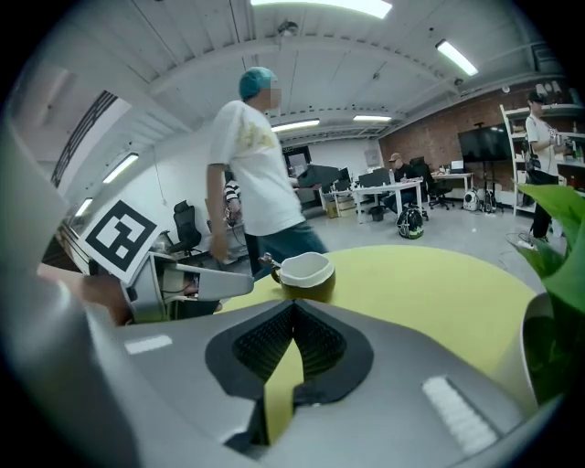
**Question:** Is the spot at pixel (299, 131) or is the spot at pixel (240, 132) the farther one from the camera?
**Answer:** The spot at pixel (299, 131).

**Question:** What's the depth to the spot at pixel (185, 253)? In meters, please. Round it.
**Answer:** Approximately 1.9 m.

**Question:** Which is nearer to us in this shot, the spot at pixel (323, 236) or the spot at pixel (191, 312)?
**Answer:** The spot at pixel (191, 312).

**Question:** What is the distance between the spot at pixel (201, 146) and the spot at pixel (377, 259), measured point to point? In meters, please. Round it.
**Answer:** Approximately 3.0 m.

